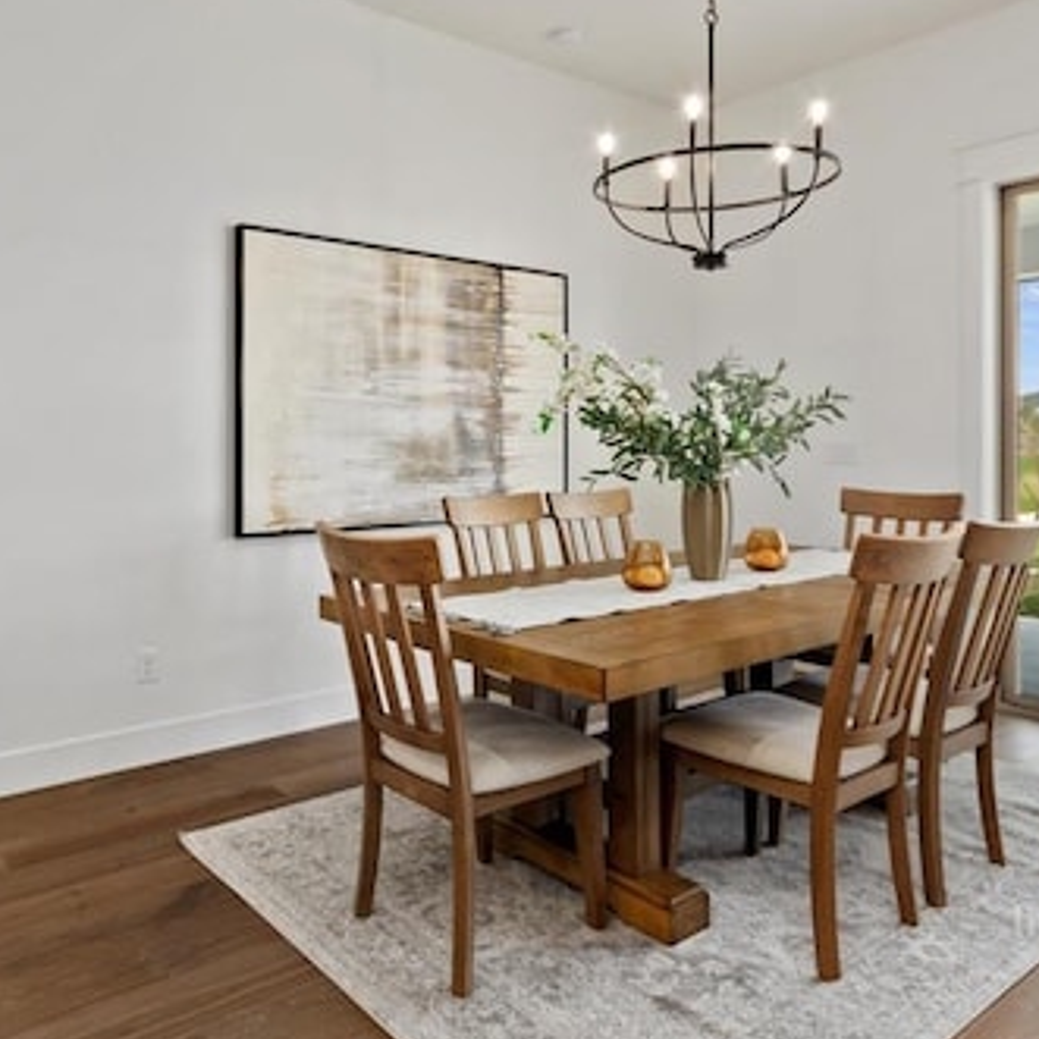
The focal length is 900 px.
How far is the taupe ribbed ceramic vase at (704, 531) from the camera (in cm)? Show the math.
Edges: (707, 483), (707, 581)
Actual size ~ 30.0 cm
Apparent size = 581 - 483 = 98 px
Distance = focal length * actual size / apparent size = 900 * 30.0 / 98 = 275.5 cm
